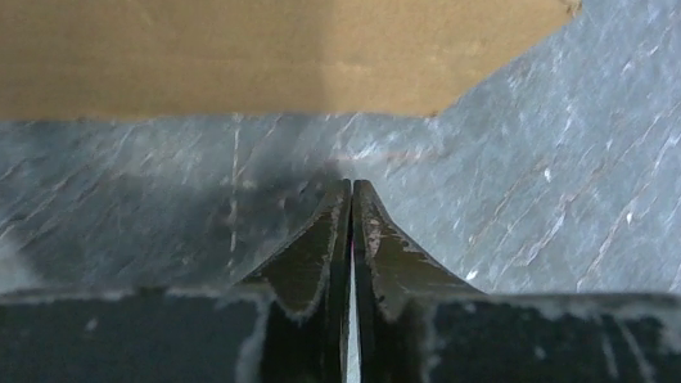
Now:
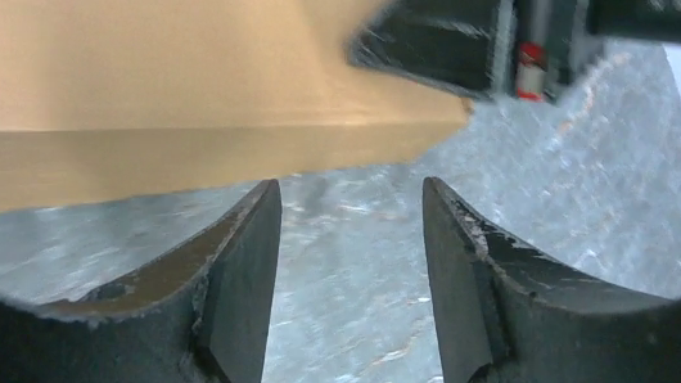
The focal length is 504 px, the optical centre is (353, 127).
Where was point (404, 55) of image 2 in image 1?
moved
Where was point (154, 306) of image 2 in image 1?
on the gripper
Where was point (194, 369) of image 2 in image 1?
on the gripper
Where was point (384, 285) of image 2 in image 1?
hidden
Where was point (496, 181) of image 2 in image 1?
[569, 61]
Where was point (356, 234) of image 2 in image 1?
hidden
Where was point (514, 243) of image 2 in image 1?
on the gripper
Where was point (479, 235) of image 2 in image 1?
on the gripper
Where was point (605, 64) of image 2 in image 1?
out of view
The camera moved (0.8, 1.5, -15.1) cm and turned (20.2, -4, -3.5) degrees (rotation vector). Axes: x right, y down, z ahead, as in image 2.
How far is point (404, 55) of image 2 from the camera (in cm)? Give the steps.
Match in image 1: it moved, so can't triangulate
Depth ≈ 21.3 cm
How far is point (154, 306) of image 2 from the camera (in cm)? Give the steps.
Match in image 1: it moves with the camera, so can't triangulate
Depth ≈ 6.5 cm
